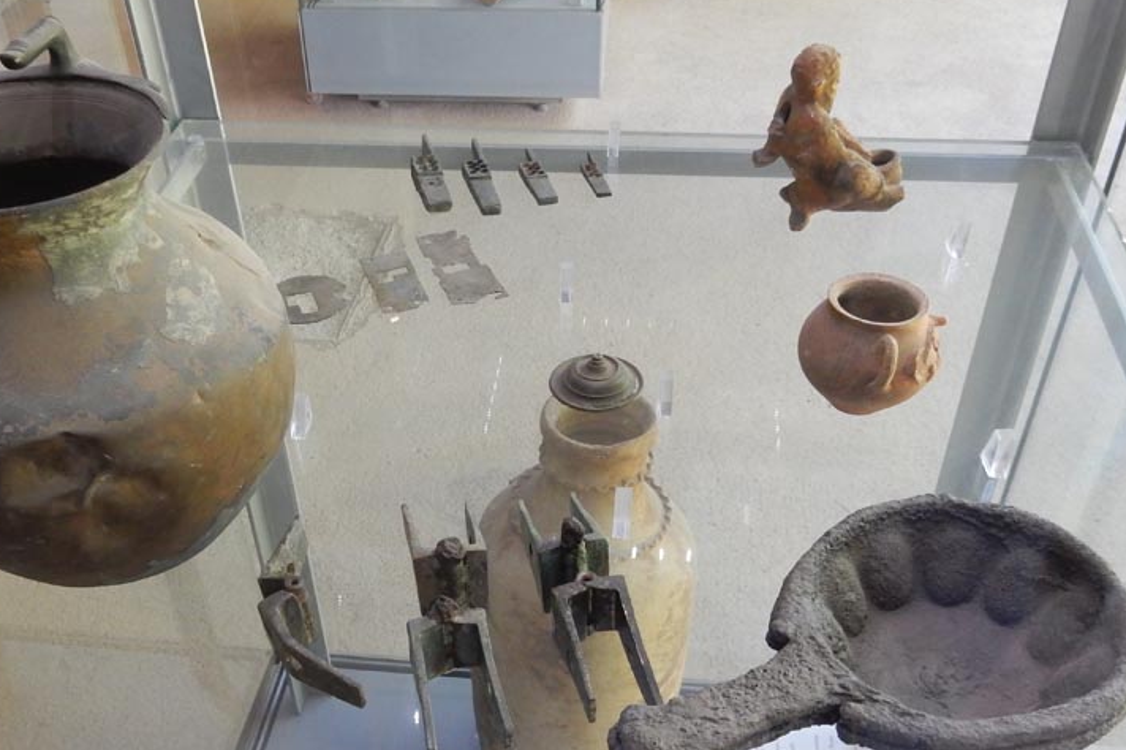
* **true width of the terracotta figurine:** 84 millimetres
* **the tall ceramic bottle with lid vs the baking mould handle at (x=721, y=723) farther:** The tall ceramic bottle with lid
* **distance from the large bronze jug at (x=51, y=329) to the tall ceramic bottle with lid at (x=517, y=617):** 323 millimetres
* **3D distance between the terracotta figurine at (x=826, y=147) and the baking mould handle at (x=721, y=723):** 468 millimetres
